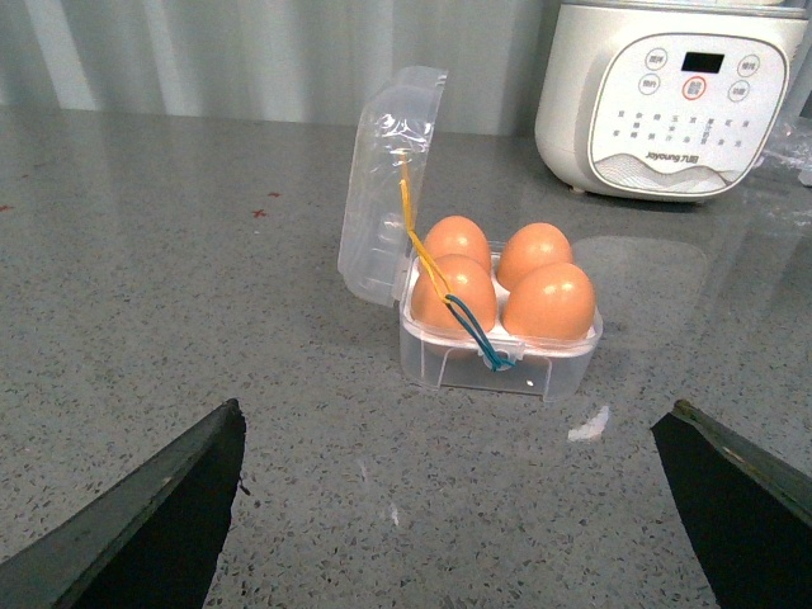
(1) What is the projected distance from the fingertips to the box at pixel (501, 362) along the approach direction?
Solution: Approx. 11.1cm
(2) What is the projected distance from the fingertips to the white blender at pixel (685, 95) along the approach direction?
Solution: Approx. 37.3cm
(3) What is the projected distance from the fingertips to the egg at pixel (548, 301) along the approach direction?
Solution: Approx. 12.3cm
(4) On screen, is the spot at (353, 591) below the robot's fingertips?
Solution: Yes
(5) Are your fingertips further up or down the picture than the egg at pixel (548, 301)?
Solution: Down
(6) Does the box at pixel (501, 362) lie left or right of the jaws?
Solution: Right
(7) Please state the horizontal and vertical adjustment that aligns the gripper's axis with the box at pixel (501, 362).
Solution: Right: 3.5cm, then down: 6.5cm
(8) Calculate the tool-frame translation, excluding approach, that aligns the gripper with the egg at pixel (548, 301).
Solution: Right: 5.6cm, then down: 4.1cm
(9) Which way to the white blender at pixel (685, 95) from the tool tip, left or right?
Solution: Right
